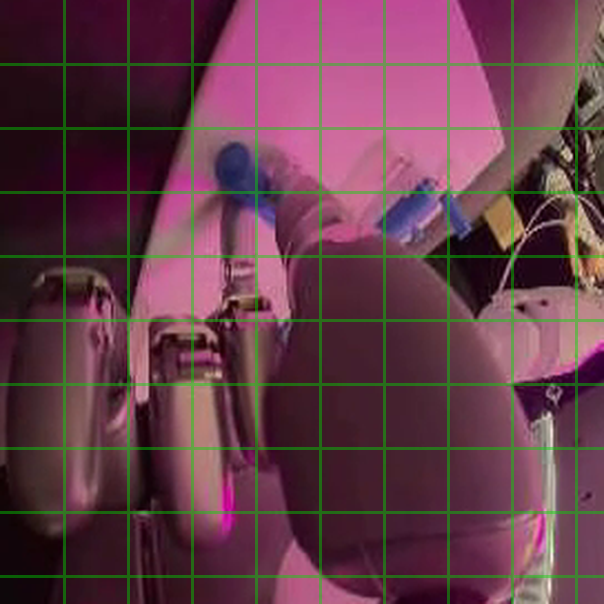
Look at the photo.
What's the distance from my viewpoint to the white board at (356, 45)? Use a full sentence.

Measured from the camera, the white board at (356, 45) is 9.2 cm away.

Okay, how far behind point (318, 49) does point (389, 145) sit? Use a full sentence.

From the camera, point (389, 145) is more distant than point (318, 49) by 7.1 cm.

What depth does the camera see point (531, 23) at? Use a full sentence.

From the look of it, point (531, 23) is 12.5 cm from the camera.

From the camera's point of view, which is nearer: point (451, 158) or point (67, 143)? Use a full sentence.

Point (451, 158) and point (67, 143) differ in depth, and the closer of them is point (67, 143).

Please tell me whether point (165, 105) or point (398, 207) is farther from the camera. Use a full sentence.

Measured from the camera, the farther of point (165, 105) and point (398, 207) is point (398, 207).

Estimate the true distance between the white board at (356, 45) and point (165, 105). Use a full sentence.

The real-world distance between the white board at (356, 45) and point (165, 105) is approximately 6.9 cm.

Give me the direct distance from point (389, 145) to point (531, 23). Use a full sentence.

A straight line from point (389, 145) to point (531, 23) would be 12.6 cm long.

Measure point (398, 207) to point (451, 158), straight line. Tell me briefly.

As the crow flies, point (398, 207) to point (451, 158) is 9.4 cm.

